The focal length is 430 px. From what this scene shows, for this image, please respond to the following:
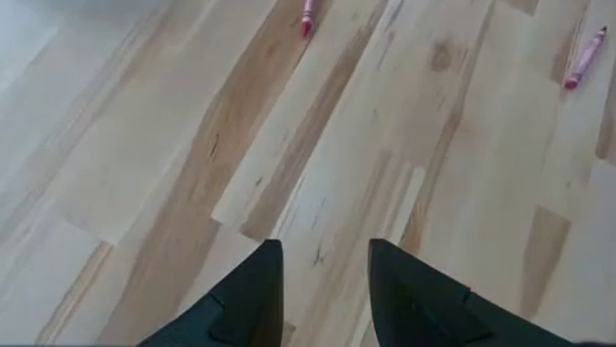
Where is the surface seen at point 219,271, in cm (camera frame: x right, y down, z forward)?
(-6.1, 6.7, 28.8)

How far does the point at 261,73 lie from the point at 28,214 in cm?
20.0

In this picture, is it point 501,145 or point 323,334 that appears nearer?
point 323,334

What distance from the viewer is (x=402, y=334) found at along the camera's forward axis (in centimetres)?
8.3

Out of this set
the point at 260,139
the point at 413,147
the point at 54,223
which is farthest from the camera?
the point at 413,147

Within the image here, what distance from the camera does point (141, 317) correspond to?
0.268 meters

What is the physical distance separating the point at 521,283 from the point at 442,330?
30.1 cm

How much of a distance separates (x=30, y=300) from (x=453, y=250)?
0.293 meters

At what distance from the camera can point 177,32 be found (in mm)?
350

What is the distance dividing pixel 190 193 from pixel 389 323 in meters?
0.237

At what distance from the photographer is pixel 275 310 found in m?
0.081

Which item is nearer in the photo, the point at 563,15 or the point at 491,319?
the point at 491,319

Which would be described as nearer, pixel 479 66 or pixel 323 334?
pixel 323 334

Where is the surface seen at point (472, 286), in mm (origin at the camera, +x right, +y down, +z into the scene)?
(121, 84, 317)

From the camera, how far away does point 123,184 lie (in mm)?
297

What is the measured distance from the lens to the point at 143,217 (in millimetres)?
292

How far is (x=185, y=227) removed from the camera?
29.4 centimetres

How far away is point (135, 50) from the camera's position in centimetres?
33.7

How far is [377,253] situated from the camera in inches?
4.00

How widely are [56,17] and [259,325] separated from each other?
0.363 m

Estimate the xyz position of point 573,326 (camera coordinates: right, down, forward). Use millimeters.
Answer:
(197, 114, 320)

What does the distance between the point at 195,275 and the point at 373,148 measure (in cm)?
16.7

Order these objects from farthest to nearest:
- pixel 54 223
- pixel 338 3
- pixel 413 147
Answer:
pixel 338 3
pixel 413 147
pixel 54 223
